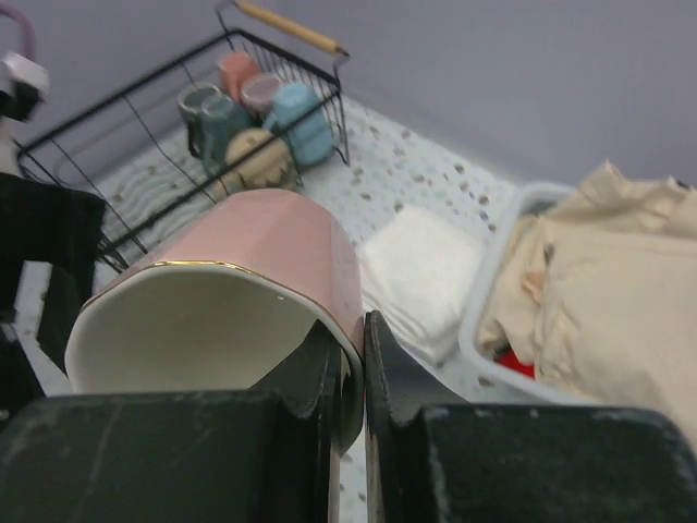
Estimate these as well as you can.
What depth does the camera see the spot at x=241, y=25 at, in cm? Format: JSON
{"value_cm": 86.5}
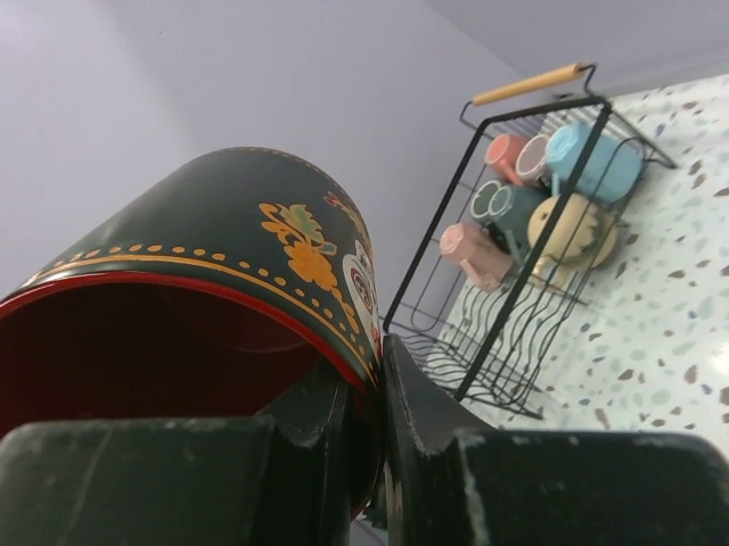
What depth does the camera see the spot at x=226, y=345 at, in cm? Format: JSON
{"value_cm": 17.4}
